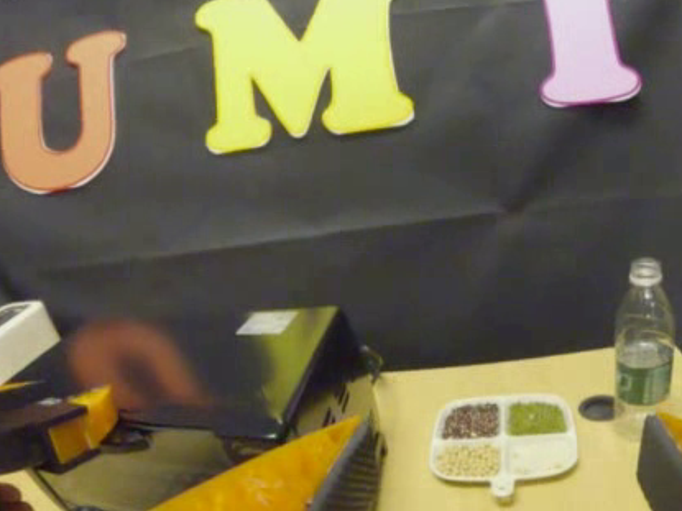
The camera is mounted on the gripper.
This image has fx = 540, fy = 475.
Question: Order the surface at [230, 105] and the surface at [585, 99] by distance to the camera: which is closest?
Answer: the surface at [585, 99]

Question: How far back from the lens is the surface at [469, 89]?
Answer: 76.7 centimetres

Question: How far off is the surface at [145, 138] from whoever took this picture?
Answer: 86.9 centimetres

